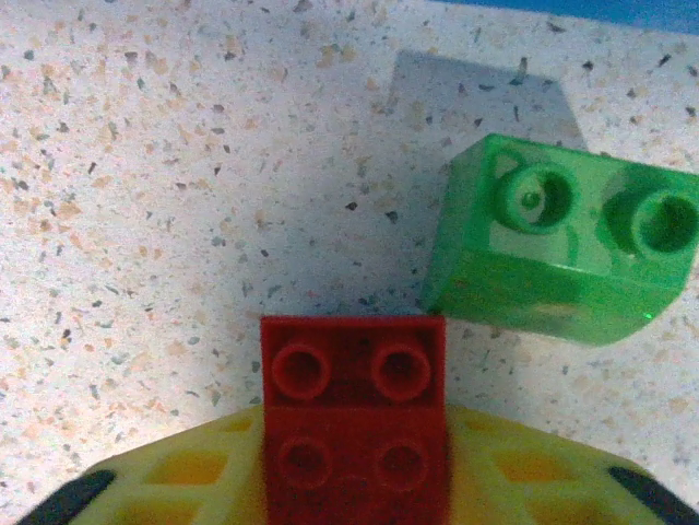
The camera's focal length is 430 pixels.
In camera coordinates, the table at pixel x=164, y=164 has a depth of 90 millimetres.
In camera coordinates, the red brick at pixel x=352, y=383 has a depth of 77 millimetres.
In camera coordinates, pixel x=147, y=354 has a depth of 95 millimetres.
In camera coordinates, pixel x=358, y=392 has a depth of 75 millimetres.
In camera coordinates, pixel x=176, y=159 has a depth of 89 millimetres.
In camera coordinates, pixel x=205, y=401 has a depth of 96 millimetres.
